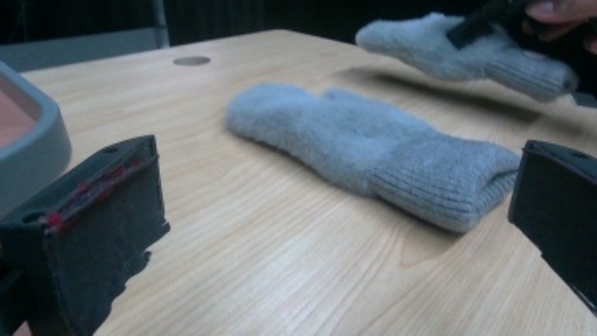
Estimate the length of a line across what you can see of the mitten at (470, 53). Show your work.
Physical size ≈ 21.0 cm
Endpoints: (365, 27), (577, 80)
Size in pixels = √((577 - 365)² + (80 - 27)²) = 219 px
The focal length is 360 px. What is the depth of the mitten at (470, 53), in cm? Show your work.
Depth = focal length · physical size / size in pixels = 360 · 21.0 / 219 = 34.5 cm
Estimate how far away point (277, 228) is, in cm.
20.0
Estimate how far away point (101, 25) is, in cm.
166.9
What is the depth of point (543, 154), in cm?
8.1
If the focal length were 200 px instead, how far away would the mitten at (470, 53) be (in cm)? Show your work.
Depth = focal length · physical size / size in pixels = 200 · 21.0 / 219 = 19.2 cm
